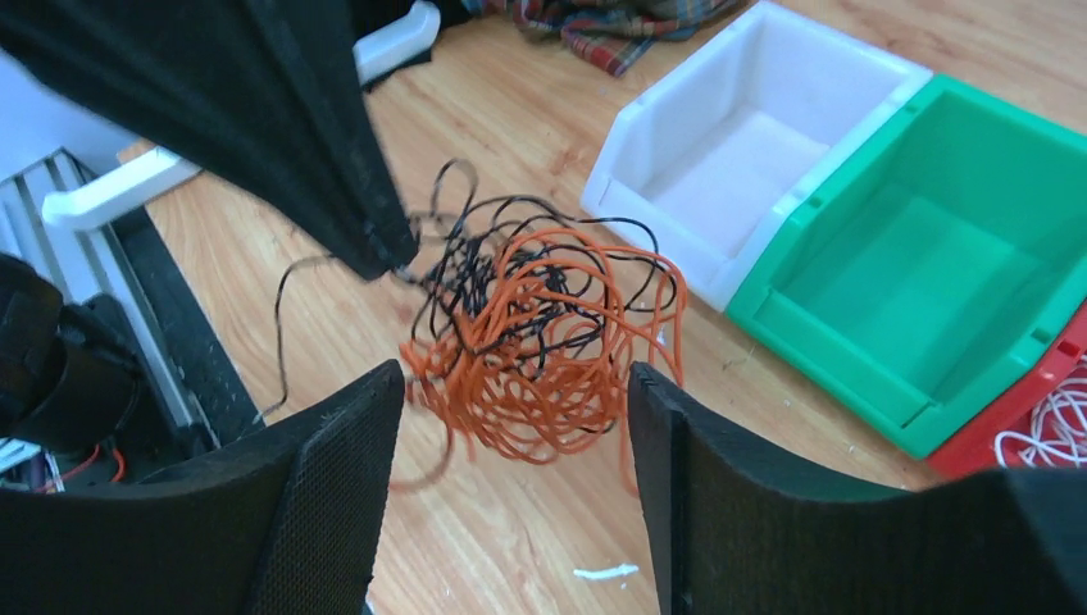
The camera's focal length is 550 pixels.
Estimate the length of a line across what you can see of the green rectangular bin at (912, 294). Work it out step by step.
Physical size ~ 18.4 cm
Opposite edges: (834, 393), (1041, 120)
Size in the image = sqrt((1041 - 834)**2 + (393 - 120)**2) = 343 px
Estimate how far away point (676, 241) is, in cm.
33.4
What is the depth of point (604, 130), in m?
0.441
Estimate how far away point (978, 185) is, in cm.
33.1
